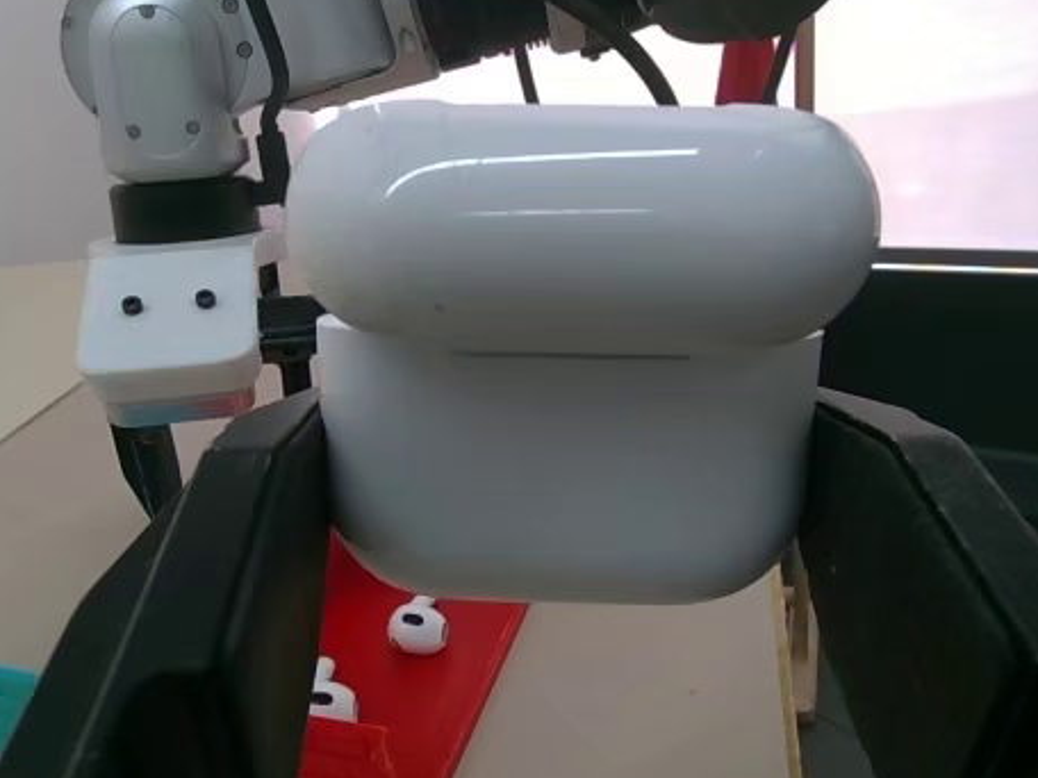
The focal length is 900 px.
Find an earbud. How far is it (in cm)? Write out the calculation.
Pixel: (417, 631)
Endpoints: (390, 625), (447, 625)
Span in the image = 447 - 390 = 57 px
Physical span: about 1.7 cm
Distance = focal length * physical span / span in the image = 900 * 1.7 / 57 = 26.8 cm
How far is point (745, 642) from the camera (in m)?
0.26
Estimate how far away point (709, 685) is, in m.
0.24
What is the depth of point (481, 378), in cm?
8.5
